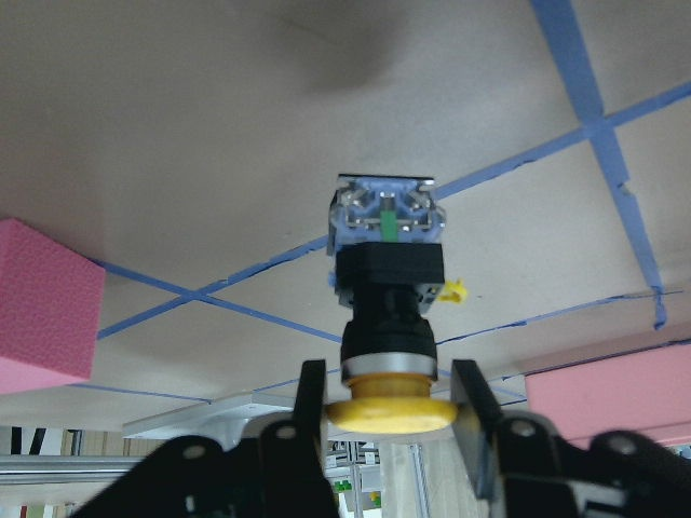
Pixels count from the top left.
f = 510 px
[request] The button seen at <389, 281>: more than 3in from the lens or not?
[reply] Yes
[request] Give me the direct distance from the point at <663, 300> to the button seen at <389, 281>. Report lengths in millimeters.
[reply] 375mm or so.
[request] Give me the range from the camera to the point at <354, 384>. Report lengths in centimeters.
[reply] The camera is 14.0cm from the point at <354, 384>.
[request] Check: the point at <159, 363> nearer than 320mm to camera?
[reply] No
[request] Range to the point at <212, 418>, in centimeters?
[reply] Close to 61.5cm.
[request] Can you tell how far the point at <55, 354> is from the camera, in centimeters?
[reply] The camera is 22.3cm from the point at <55, 354>.
